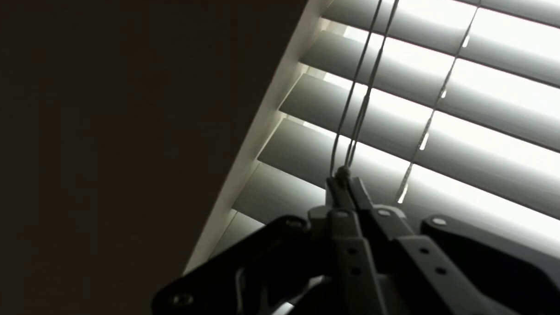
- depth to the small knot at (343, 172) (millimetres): 166
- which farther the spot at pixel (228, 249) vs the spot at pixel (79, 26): spot at pixel (79, 26)
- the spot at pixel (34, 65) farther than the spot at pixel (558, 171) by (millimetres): 45
